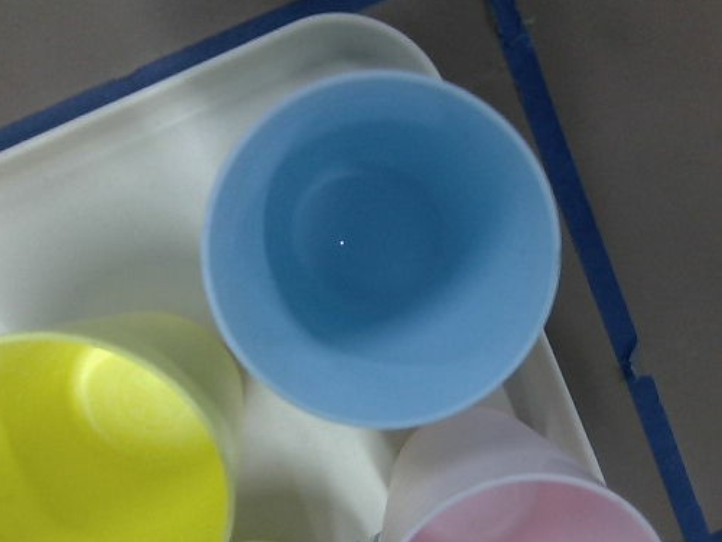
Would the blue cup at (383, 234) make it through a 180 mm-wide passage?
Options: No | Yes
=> Yes
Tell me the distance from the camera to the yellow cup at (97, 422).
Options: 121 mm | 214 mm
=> 214 mm
